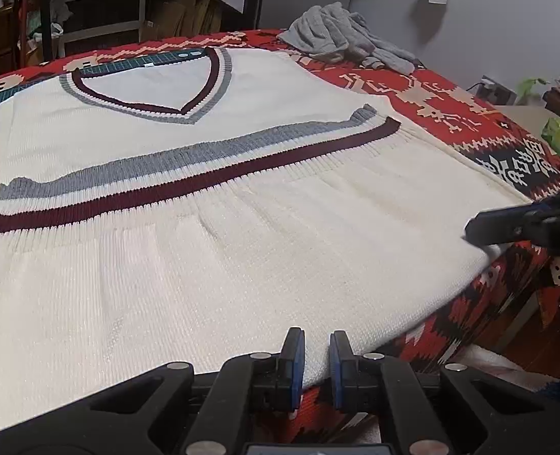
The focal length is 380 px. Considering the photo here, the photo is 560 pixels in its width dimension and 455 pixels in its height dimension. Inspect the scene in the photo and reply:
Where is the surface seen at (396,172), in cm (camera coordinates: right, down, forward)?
(8.9, -4.3, 27.9)

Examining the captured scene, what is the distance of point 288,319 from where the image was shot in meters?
0.171

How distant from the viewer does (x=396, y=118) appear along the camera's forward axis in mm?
352

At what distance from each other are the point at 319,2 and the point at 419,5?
485 millimetres

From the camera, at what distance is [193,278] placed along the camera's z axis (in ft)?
0.599

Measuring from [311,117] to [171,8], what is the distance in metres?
1.574

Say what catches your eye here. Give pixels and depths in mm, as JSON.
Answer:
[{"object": "crumpled grey garment", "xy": [345, 34], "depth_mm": 505}, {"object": "white knit vest", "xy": [217, 254], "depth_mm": 195}]

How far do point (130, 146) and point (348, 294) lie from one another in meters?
0.193

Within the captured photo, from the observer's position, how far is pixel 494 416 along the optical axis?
61 millimetres

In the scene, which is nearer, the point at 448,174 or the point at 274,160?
the point at 274,160

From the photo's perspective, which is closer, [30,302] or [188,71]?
[30,302]

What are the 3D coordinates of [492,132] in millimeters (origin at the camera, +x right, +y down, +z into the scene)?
(262, -125, 411)

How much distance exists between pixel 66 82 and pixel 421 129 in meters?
0.386

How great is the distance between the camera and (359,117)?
0.332 meters

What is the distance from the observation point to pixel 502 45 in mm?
1177

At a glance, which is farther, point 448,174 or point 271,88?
point 271,88

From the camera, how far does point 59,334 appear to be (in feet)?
0.486

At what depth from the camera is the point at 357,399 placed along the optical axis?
95 mm
